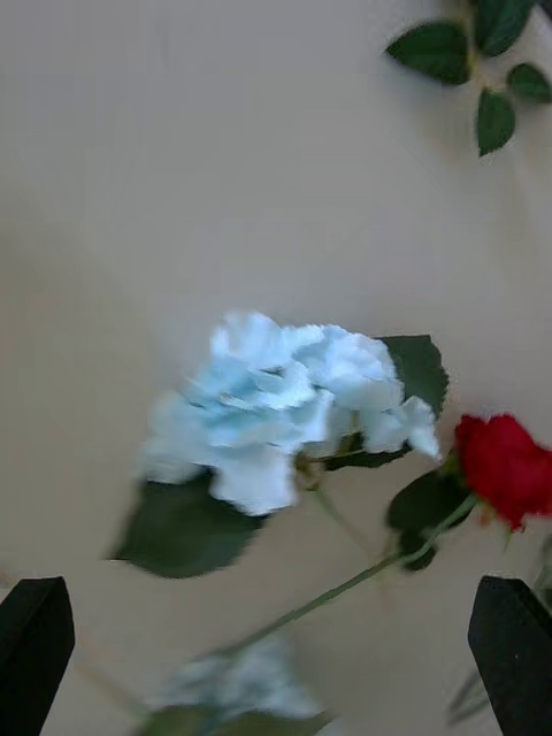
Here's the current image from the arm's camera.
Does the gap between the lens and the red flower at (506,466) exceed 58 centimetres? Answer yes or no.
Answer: no
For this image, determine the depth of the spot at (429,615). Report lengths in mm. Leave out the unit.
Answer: 418
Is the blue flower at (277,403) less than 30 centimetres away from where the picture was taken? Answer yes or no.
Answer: yes
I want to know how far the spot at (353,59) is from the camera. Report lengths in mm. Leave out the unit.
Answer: 248
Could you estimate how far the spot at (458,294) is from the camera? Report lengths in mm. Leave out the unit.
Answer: 315
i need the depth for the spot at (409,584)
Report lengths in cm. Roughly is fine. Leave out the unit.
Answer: 40
